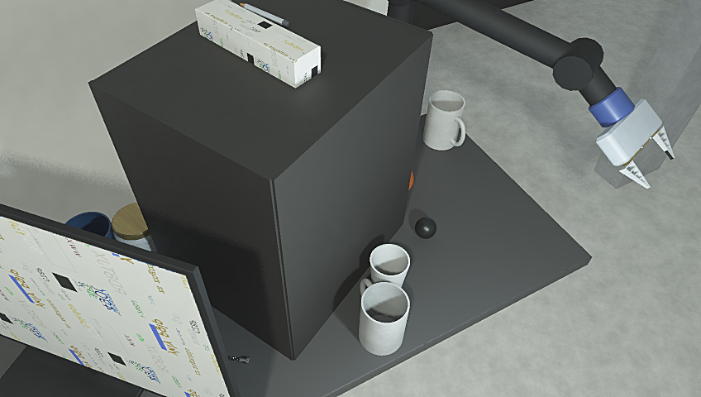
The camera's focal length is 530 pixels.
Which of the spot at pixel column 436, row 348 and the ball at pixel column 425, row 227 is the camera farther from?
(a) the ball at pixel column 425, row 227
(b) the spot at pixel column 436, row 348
b
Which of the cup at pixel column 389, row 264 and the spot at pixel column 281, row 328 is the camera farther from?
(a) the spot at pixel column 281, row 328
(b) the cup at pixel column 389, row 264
b
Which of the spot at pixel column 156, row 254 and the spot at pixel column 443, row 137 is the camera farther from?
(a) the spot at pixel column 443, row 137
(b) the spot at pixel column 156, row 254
a
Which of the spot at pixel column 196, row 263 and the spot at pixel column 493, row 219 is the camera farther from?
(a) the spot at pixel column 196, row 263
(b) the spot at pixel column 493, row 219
b
